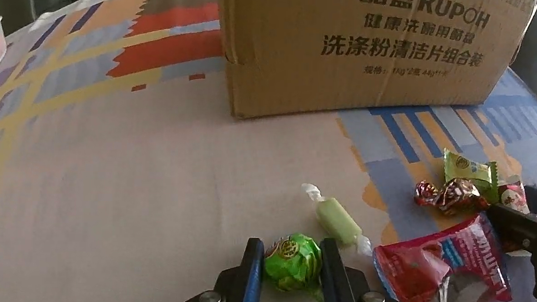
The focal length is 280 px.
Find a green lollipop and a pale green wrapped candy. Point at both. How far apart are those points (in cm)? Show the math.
Green lollipop: at (293, 261), depth ≈ 10.9 cm
Pale green wrapped candy: at (338, 226), depth ≈ 12.8 cm
Offset in the image plane ≈ 2.4 cm
Depth offset = 12.8 - 10.9 = 1.9 cm
Straight-line distance = √(offset in the image plane² + depth offset²) = √(2.4² + 1.9²) = 3.1 cm
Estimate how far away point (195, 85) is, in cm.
20.1
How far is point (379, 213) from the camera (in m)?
0.148
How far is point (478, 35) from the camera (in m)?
0.145
